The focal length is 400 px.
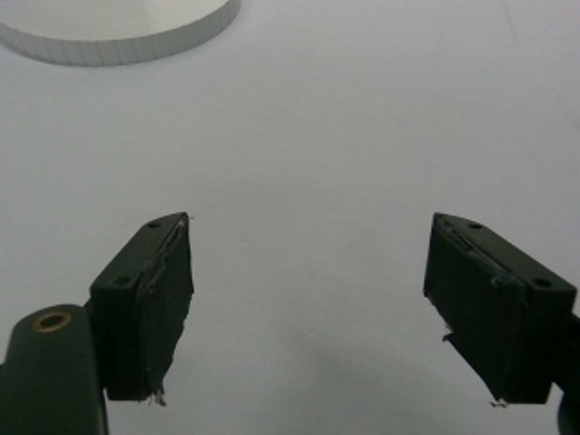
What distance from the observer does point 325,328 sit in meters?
0.143

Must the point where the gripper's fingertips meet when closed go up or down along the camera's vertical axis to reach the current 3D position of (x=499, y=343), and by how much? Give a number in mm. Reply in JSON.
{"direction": "down", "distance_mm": 17}

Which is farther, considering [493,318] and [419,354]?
[419,354]

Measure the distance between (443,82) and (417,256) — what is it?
0.131m

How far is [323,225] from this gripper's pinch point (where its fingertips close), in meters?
0.059

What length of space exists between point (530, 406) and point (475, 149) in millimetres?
126

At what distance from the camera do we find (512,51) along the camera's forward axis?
0.268 metres

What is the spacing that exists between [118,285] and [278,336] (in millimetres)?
84

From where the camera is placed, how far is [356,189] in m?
0.185

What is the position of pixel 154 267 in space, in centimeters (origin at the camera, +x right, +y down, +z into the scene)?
(-2.6, 0.9, 7.4)

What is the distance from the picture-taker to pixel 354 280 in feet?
0.512

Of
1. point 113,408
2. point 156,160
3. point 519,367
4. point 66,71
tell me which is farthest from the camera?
point 66,71

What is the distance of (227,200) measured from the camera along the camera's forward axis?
175 millimetres

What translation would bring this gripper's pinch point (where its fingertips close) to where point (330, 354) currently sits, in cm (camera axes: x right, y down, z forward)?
(1.0, 4.1, 2.5)

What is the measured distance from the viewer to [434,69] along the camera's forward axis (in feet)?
0.817

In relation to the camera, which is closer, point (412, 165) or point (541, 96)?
point (412, 165)

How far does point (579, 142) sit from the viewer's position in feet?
0.713

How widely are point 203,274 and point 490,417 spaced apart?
4.32 inches

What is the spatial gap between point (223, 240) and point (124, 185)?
5.5cm

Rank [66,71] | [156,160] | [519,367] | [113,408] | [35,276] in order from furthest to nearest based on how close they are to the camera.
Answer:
[66,71]
[156,160]
[35,276]
[113,408]
[519,367]

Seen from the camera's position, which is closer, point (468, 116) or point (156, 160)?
point (156, 160)

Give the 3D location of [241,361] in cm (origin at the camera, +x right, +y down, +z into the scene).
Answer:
(-1.6, 4.9, 13.3)

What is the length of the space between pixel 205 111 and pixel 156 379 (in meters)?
0.163

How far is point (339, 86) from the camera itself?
23.2 cm

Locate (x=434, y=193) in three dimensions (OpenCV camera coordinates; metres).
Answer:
(0.067, -0.011, 0.187)

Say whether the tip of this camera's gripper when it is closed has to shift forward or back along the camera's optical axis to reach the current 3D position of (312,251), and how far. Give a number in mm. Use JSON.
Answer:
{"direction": "forward", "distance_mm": 50}

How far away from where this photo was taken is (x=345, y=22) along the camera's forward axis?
27.6 centimetres
